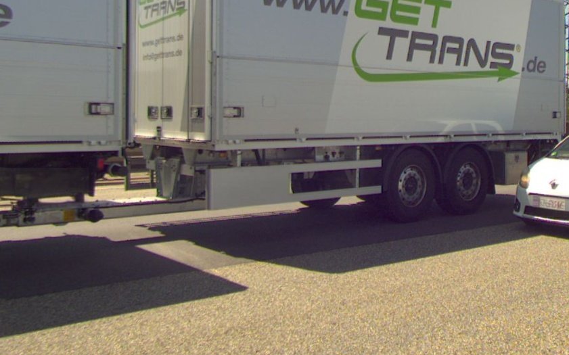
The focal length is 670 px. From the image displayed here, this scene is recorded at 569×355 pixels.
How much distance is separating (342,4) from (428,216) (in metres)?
3.48

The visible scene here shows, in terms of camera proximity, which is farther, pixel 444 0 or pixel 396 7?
pixel 444 0

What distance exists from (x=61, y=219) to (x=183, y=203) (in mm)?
1482

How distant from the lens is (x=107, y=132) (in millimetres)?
6936

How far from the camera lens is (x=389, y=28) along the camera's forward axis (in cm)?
908

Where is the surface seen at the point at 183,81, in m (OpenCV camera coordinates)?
(-1.21, -1.13, 8.22)

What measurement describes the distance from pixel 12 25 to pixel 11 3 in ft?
0.64

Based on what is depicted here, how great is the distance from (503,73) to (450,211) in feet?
7.67

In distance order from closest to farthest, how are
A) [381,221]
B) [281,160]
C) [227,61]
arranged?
[227,61] < [281,160] < [381,221]

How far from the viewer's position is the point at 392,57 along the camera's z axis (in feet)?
30.0

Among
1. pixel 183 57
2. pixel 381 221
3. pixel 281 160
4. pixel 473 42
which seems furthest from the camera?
pixel 473 42

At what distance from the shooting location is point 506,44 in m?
10.7

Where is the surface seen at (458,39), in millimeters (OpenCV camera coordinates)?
(2672, -2031, 9986)

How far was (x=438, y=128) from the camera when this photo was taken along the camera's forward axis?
387 inches

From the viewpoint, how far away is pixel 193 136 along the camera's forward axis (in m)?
8.05

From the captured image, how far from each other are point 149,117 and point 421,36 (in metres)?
3.96

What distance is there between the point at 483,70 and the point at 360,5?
2.76 m

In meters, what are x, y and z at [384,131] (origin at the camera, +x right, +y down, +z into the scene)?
(1.39, -0.60, 9.16)

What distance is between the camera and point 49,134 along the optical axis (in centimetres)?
660

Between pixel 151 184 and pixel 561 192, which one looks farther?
pixel 151 184

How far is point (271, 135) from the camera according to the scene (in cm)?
806

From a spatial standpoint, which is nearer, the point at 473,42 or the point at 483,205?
the point at 473,42

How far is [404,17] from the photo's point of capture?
9.24 meters
